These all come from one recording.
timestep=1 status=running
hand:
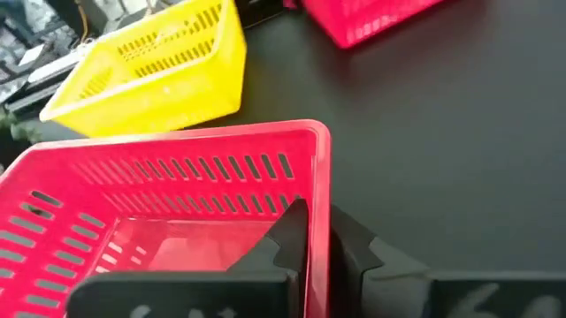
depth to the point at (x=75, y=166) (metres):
0.153
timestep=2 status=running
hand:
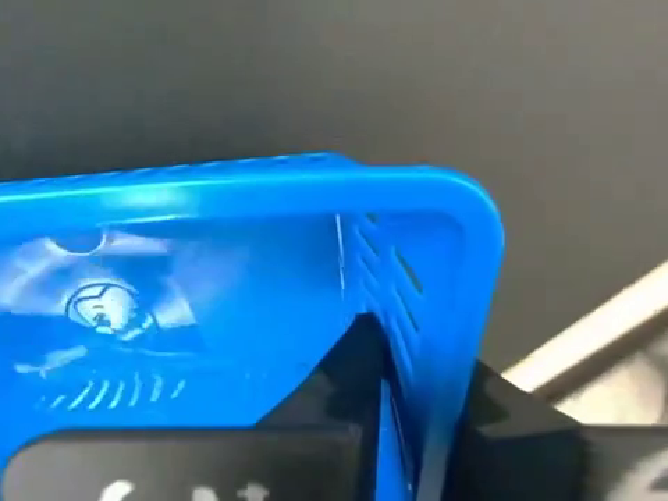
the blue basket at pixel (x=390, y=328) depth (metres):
0.095
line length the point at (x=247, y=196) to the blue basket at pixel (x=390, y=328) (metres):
0.052
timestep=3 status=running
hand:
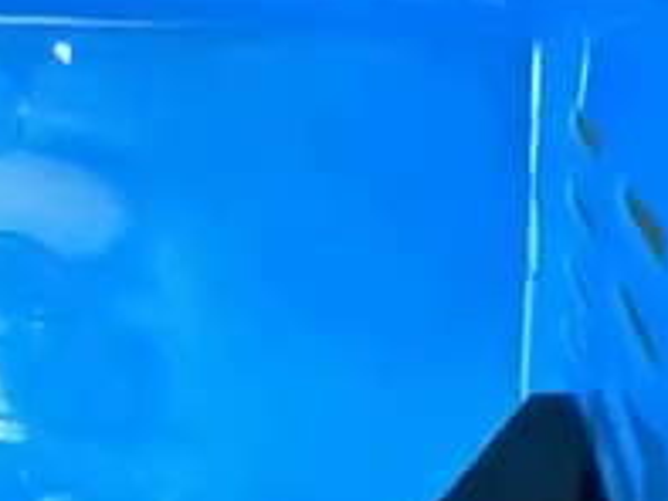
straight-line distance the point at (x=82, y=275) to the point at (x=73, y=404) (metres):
0.018
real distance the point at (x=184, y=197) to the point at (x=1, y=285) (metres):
0.028
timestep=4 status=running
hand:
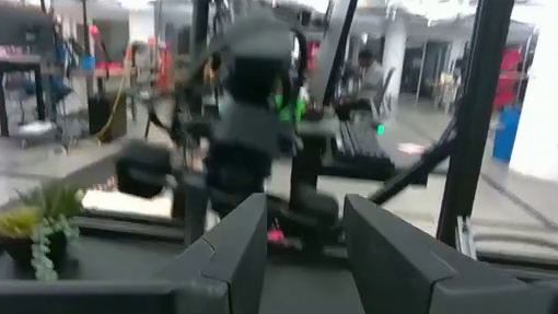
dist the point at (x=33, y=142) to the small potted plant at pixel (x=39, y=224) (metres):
3.999
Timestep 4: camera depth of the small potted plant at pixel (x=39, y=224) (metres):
0.525
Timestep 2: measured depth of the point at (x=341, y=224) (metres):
0.138
